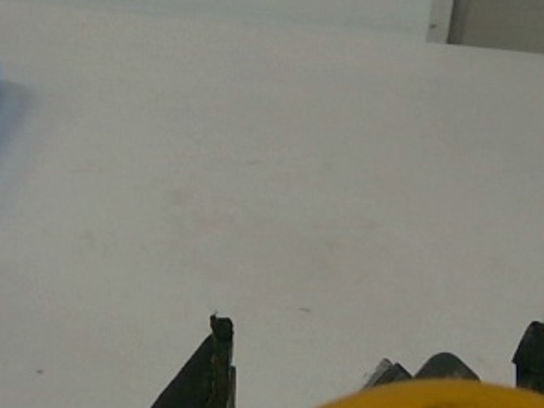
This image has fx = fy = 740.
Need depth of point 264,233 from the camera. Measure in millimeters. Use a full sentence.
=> The camera's distance to point 264,233 comes out to 485 millimeters.
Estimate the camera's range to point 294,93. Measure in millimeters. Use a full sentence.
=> In camera coordinates, point 294,93 has a depth of 608 millimeters.
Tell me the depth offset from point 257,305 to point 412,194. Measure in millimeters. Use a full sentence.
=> Point 412,194 is more remote from the camera than point 257,305 by 78 millimeters.
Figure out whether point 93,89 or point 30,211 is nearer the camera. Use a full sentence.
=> Weighing point 30,211 against point 93,89 for camera distance, the nearer is point 30,211.
